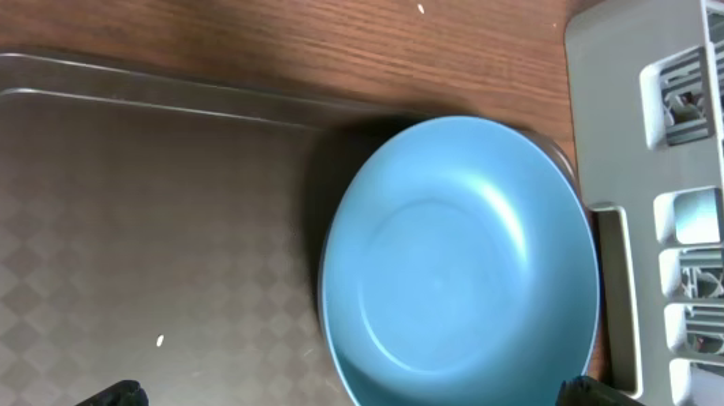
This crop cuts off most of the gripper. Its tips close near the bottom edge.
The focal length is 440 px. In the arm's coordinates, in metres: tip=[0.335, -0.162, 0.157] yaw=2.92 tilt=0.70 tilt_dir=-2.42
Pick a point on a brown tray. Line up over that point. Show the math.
Brown tray: at (127, 191)
Going straight down, the gripper lands at: (216, 331)
Error right in the picture ≈ -0.047 m
Error up in the picture ≈ 0.073 m
Picture right, in the arm's axes = (cos(yaw), sin(yaw)) = (cos(2.92), sin(2.92)) = (-0.976, 0.220)
Picture up, in the arm's axes = (-sin(yaw), cos(yaw)) = (-0.220, -0.976)
Move = error right × picture right + error up × picture up = -0.047 × (-0.976, 0.220) + 0.073 × (-0.220, -0.976) = (0.030, -0.082) m
Target = tip + move = (0.335, -0.162) + (0.030, -0.082) = (0.365, -0.244) m
Length of the move = √(0.030² + (-0.082)²) = 0.087 m
Lined up before the move (within 0.02 m)? 0.087 ≥ 0.02, so no
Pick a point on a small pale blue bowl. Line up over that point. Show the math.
Small pale blue bowl: at (461, 273)
Going straight down, the gripper lands at: (216, 331)
Error right in the picture ≈ 0.164 m
Error up in the picture ≈ 0.036 m
Picture right, in the arm's axes = (cos(yaw), sin(yaw)) = (cos(2.92), sin(2.92)) = (-0.976, 0.220)
Picture up, in the arm's axes = (-sin(yaw), cos(yaw)) = (-0.220, -0.976)
Move = error right × picture right + error up × picture up = 0.164 × (-0.976, 0.220) + 0.036 × (-0.220, -0.976) = (-0.168, 0.001) m
Target = tip + move = (0.335, -0.162) + (-0.168, 0.001) = (0.167, -0.161) m
Length of the move = √((-0.168)² + 0.001²) = 0.168 m
Lined up before the move (within 0.02 m)? 0.168 ≥ 0.02, so no
